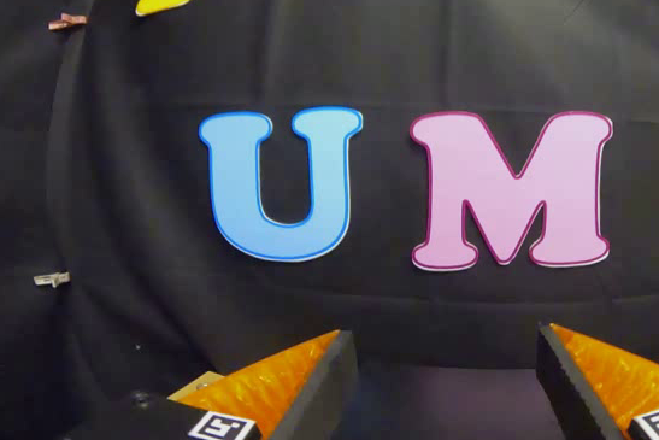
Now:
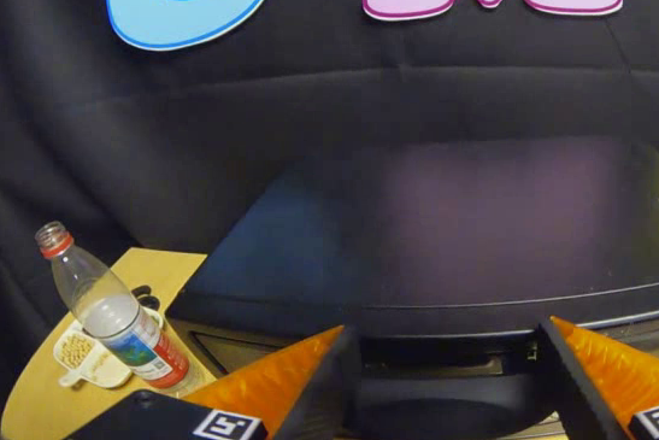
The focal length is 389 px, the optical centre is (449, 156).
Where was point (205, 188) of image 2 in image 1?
hidden
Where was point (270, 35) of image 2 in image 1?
[341, 263]
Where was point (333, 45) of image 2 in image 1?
[387, 278]
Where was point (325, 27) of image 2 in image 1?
[382, 265]
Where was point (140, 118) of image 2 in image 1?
[226, 295]
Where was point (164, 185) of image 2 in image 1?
[241, 344]
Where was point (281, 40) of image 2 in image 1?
[347, 271]
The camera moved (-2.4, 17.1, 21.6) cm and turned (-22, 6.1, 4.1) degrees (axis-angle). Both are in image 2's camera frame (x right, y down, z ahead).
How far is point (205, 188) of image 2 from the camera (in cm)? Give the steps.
In image 1: hidden, so can't triangulate
Depth ≈ 52.0 cm
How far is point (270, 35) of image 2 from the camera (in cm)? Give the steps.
In image 1: (341, 263)
Lens distortion: too large to triangulate
Depth ≈ 45.9 cm
